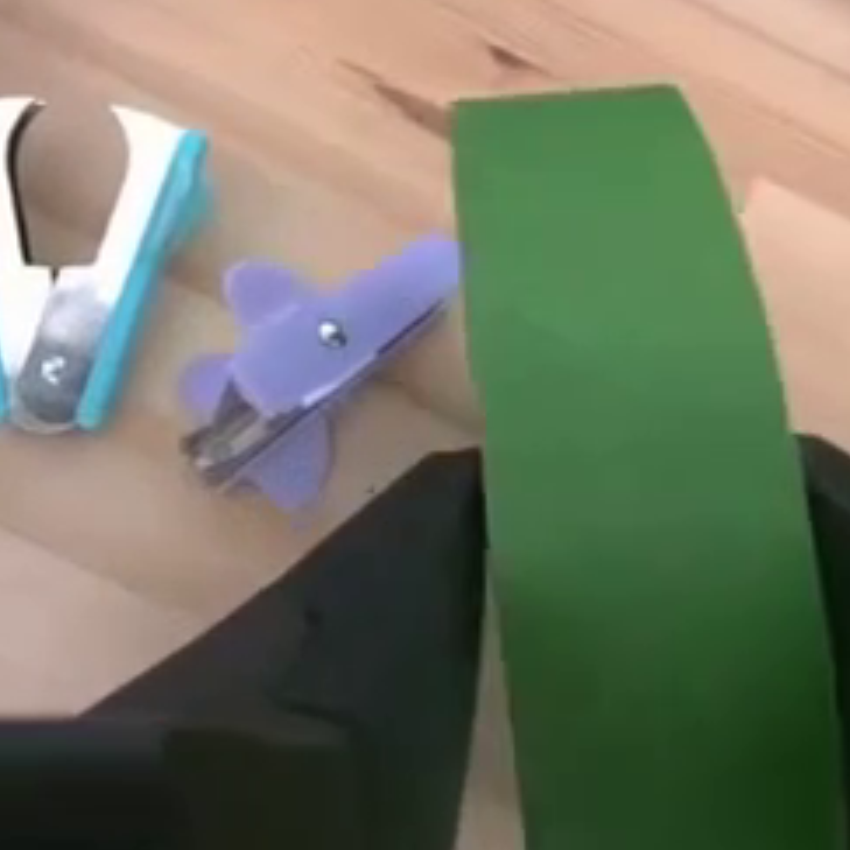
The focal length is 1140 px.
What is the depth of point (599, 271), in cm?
10.2
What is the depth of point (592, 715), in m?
0.09
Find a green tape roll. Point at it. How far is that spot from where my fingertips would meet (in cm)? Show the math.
Where the fingertips would meet: pixel (642, 485), depth ~ 10.9 cm
Green tape roll: pixel (669, 683), depth ~ 8.8 cm
Forward = object depth - fingertip depth = 8.8 - 10.9 = -2.1 cm
Right of the fingertips ~ 0.0 cm
Down from the fingertips ~ 1.2 cm
Total distance = sqrt(forward**2 + right**2 + down**2) = sqrt((-2.1)**2 + 0.0**2 + 1.2**2) = 2.4 cm
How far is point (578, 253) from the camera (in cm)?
10.3
